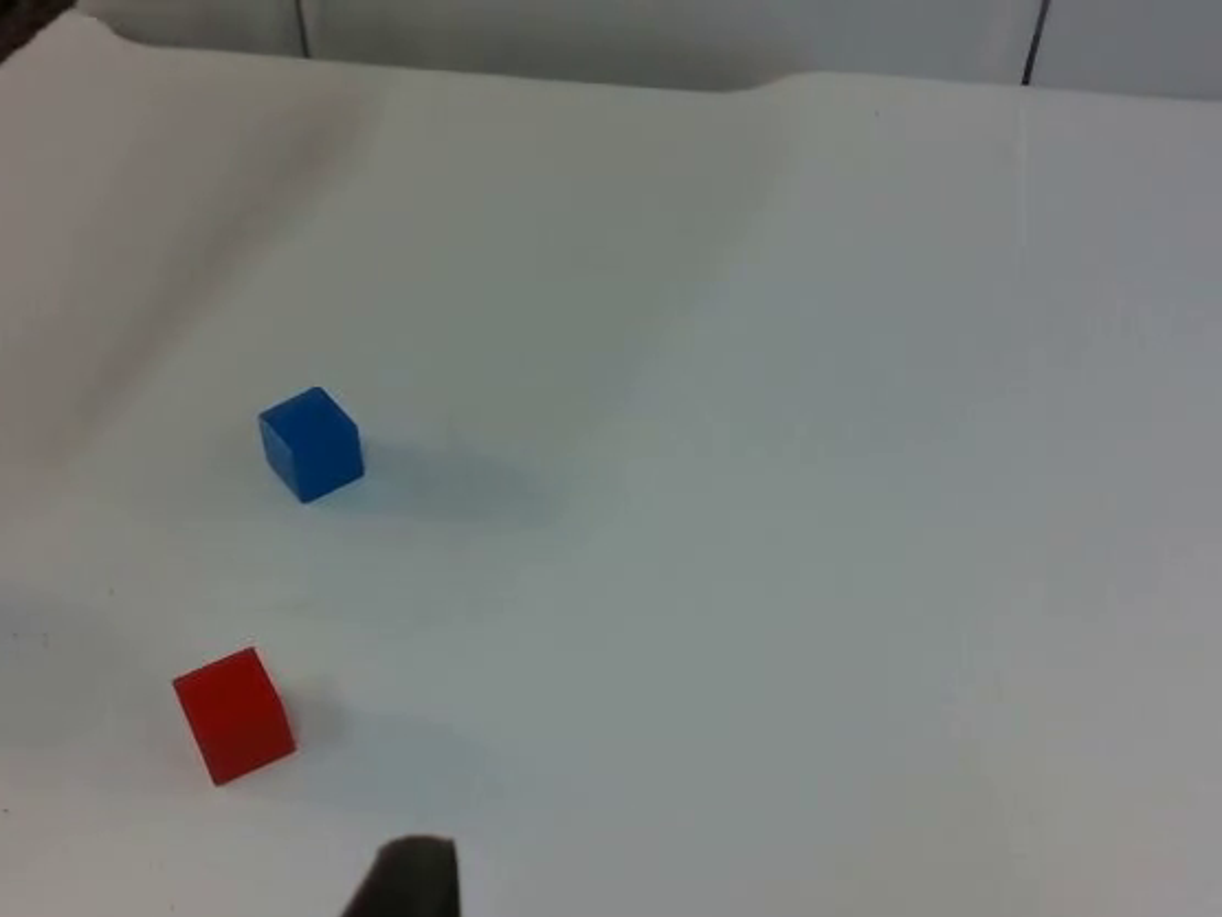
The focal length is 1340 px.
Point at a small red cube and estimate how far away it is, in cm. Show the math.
Location: (236, 713)
Edge pixels: (214, 663), (258, 768)
Span in pixels = sqrt((258 - 214)^2 + (768 - 663)^2) = 114 px
True span ≈ 3.9 cm
Distance = focal length * true span / span in pixels = 1340 * 3.9 / 114 = 45.8 cm
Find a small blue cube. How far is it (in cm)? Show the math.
Location: (310, 440)
Edge pixels: (290, 399), (335, 490)
Span in pixels = sqrt((335 - 290)^2 + (490 - 399)^2) = 102 px
True span ≈ 4.0 cm
Distance = focal length * true span / span in pixels = 1340 * 4.0 / 102 = 52.5 cm
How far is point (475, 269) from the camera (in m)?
0.630
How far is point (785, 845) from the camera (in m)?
0.430
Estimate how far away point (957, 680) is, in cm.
46.9
